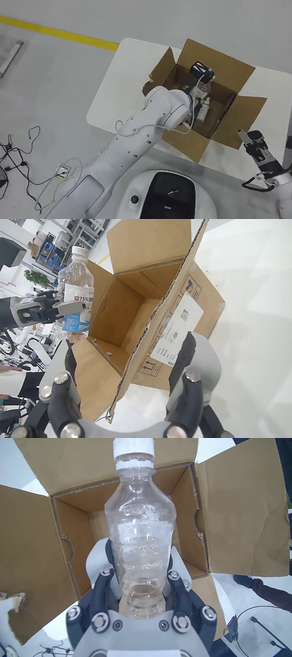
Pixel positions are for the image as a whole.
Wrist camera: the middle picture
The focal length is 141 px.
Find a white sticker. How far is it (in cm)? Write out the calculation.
Location: (177, 329)
Edges: (160, 362), (195, 301)
Apparent size = √((195 − 160)² + (362 − 301)²) = 70 px
Actual size ≈ 12.0 cm
Depth = focal length × actual size / apparent size = 141 × 12.0 / 70 = 24.2 cm
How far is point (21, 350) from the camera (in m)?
2.10
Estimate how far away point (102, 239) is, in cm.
432.5
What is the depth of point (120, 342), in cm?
49.0
